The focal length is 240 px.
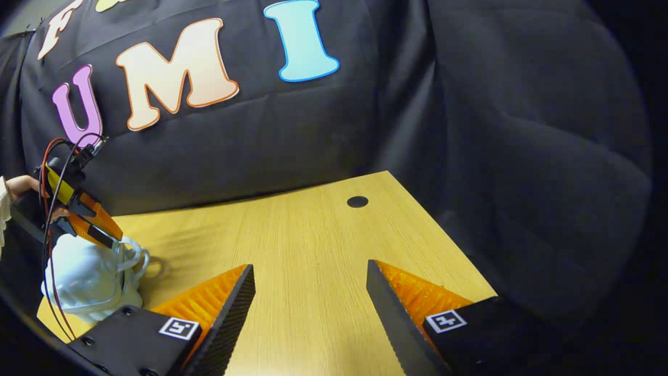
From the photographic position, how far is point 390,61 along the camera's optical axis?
1.922 ft

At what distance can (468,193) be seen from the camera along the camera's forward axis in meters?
0.74

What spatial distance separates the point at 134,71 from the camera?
0.40 metres

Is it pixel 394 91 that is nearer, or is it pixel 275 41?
pixel 275 41

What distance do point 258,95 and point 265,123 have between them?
0.09 m

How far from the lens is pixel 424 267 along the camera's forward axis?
0.38 m

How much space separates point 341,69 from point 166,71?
50.7 cm

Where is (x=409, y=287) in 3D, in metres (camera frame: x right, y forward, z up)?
(0.044, 0.114, -0.063)

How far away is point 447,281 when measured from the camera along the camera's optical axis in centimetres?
34.1

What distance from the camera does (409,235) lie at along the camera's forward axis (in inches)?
18.38

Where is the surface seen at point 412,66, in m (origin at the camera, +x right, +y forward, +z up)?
(0.260, 0.600, 0.420)

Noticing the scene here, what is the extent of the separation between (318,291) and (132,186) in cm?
69.1

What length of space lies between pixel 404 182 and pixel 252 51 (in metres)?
0.67

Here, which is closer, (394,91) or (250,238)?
(250,238)

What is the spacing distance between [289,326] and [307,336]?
0.04 meters

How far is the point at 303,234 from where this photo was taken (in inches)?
20.12

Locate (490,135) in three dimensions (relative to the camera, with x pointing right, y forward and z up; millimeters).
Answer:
(486, 575, 165)

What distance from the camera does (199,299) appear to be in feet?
0.30

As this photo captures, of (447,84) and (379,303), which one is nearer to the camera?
(379,303)

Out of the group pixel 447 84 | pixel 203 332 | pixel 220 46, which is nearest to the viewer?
pixel 203 332

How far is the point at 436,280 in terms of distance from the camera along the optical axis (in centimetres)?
35.1

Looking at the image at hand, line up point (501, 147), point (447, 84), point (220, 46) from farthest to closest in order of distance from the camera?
point (447, 84) → point (501, 147) → point (220, 46)

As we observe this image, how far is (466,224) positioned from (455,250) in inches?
18.77
